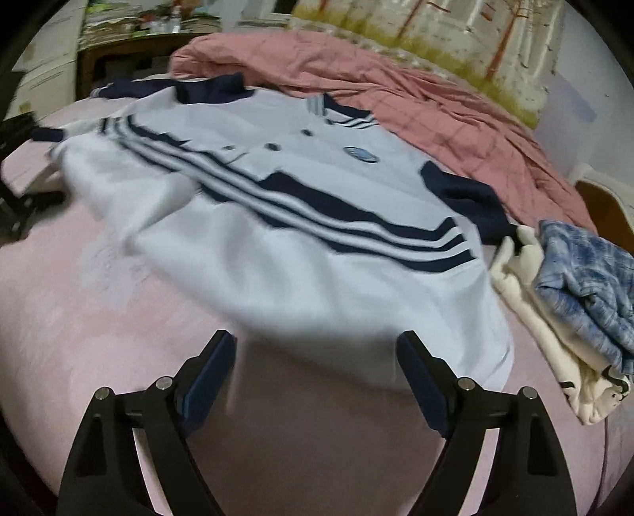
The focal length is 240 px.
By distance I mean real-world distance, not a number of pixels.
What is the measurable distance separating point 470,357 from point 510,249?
239 millimetres

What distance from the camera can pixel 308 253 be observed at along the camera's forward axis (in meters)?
0.145

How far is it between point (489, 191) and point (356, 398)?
1.454 ft

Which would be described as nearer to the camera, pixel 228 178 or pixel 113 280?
pixel 113 280

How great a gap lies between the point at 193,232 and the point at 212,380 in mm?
79

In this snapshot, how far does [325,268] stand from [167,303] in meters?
0.093

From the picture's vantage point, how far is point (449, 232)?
0.711 feet

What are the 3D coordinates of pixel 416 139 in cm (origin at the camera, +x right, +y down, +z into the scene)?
(25.2, -32.1, 51.6)

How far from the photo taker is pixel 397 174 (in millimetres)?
341

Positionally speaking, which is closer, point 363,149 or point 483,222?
point 483,222

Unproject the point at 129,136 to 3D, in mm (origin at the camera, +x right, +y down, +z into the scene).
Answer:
(-260, -183, 226)

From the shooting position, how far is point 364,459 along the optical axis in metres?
0.092

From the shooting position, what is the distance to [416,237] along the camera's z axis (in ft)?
0.692

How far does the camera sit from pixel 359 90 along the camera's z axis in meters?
0.556

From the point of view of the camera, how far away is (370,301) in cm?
13.3

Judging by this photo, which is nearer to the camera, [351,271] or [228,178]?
[351,271]

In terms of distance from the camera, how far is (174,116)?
28.5cm
